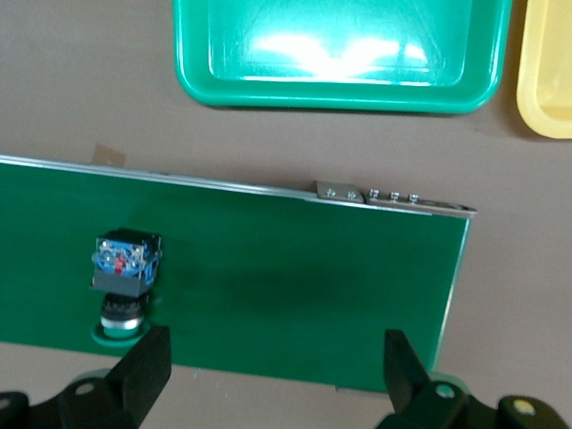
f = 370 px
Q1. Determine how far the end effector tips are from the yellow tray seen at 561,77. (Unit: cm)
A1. I estimate 30.5 cm.

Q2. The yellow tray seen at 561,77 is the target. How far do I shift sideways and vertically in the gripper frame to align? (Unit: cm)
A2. Shift 22.2 cm to the right and 14.8 cm up.

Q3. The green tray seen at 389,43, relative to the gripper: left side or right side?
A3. Looks like right.

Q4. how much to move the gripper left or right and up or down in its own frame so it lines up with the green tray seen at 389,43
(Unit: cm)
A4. The alignment correction needed for the green tray seen at 389,43 in the gripper's own frame is 8.1 cm to the right and 17.5 cm up.

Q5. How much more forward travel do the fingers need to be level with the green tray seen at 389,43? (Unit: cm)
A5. The green tray seen at 389,43 is 15.3 cm ahead.

